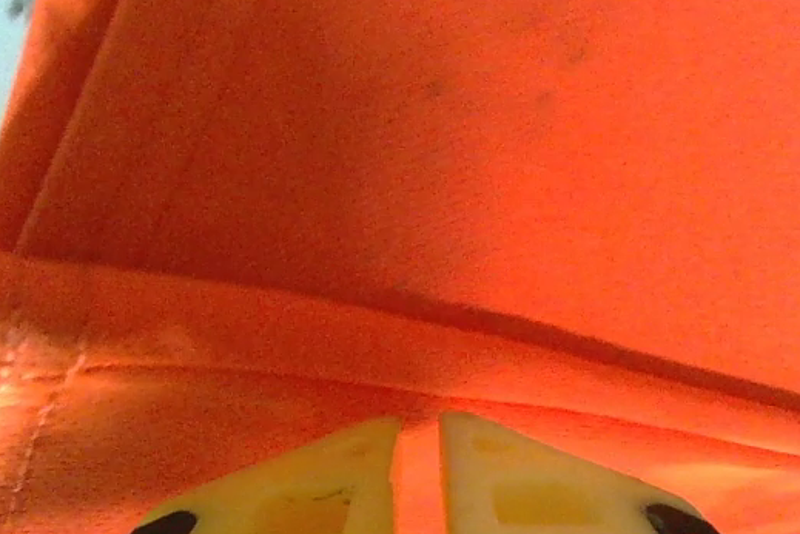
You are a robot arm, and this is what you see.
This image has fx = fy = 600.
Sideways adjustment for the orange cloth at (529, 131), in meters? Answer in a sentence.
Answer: The sideways correction needed to align the end effector with the orange cloth at (529, 131) is 0.018 meters right.
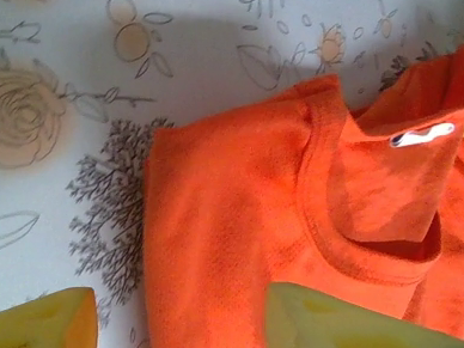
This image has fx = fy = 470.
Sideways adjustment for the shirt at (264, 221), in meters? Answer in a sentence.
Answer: The sideways correction needed to align the end effector with the shirt at (264, 221) is 0.029 meters right.
